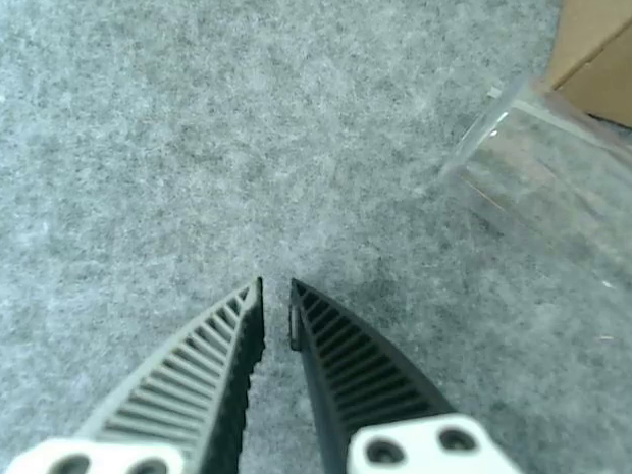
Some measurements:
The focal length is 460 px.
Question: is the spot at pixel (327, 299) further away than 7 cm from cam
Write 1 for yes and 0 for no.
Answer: 1

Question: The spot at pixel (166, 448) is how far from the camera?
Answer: About 7.1 cm.

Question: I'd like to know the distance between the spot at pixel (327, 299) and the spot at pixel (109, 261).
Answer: About 6.9 cm.

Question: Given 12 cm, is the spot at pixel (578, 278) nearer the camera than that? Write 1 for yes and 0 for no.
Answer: 0

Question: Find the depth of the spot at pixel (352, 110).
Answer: About 15.3 cm.

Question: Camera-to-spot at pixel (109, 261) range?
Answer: About 13.9 cm.

